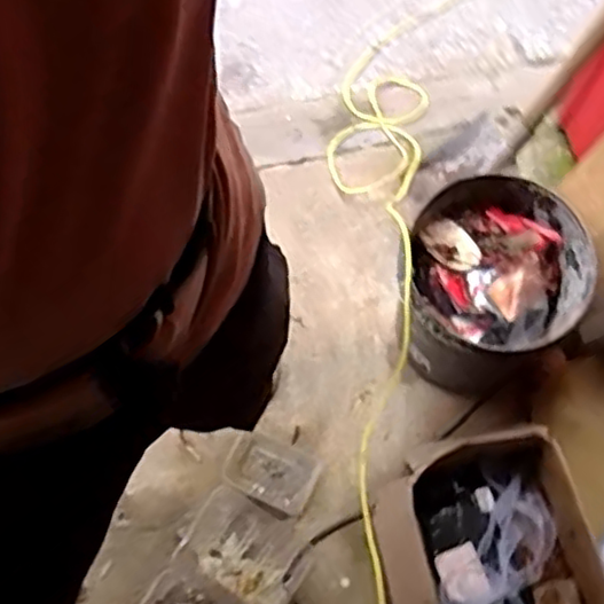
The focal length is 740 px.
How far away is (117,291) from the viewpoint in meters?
0.382

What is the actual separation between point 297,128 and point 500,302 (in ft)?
2.280

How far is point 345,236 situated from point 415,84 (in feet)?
1.450

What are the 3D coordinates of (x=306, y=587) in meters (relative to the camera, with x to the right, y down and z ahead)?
(0.009, 0.511, 1.328)

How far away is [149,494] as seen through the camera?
1391mm

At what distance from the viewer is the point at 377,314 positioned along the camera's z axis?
149.1 cm

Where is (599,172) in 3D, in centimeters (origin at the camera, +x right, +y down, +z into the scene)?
(49.8, -21.7, 121.7)

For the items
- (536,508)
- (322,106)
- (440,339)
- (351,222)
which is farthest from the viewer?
(322,106)

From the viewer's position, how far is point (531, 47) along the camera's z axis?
1742 mm

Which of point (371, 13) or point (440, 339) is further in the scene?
point (371, 13)

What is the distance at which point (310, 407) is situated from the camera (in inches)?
56.09

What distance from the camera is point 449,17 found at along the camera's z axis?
178.6 cm

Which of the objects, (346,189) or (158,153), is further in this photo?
(346,189)

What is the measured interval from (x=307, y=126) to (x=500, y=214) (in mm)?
591

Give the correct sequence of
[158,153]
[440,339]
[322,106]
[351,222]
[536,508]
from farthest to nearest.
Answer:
1. [322,106]
2. [351,222]
3. [536,508]
4. [440,339]
5. [158,153]

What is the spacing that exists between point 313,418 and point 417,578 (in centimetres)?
35.5

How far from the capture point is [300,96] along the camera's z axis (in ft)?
5.616

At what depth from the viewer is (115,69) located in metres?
0.303

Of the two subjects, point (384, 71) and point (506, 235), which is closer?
point (506, 235)

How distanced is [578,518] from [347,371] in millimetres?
491

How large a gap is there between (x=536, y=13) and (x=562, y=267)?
82.3 cm

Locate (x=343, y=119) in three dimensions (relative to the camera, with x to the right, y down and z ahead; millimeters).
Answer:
(95, -417, 1683)

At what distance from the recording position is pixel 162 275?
0.403 m
